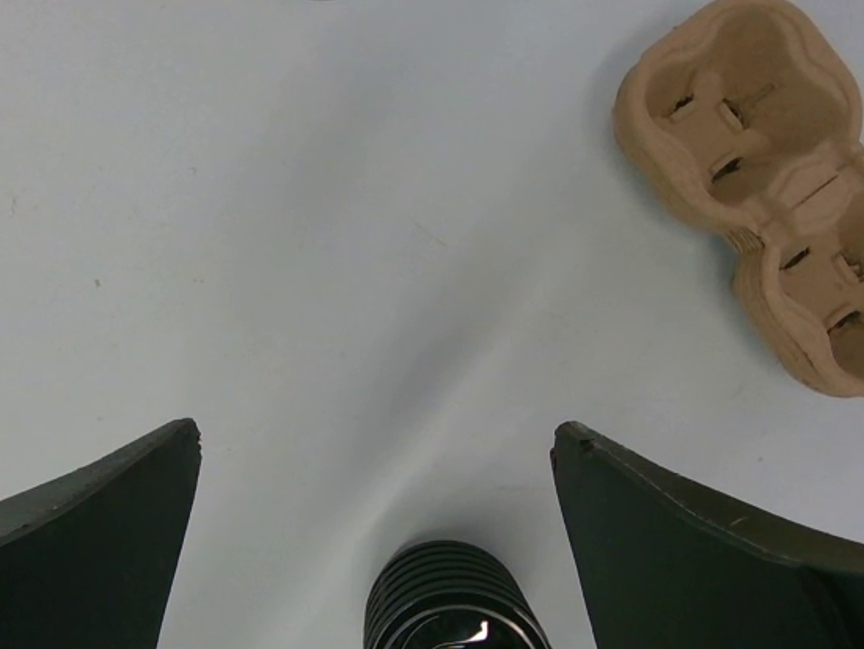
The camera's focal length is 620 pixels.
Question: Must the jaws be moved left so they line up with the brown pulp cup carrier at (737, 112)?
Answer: No.

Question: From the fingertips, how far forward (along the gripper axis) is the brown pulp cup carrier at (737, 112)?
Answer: About 245 mm.

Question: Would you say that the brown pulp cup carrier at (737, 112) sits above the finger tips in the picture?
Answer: Yes.

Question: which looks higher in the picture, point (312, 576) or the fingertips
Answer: The fingertips.

